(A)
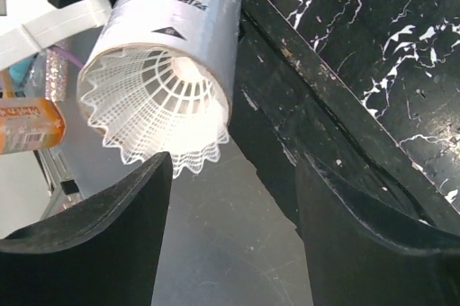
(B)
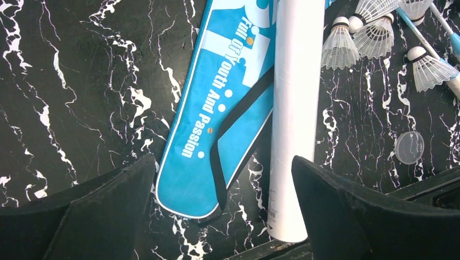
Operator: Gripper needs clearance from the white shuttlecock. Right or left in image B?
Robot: Left
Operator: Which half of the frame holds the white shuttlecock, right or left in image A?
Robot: Left
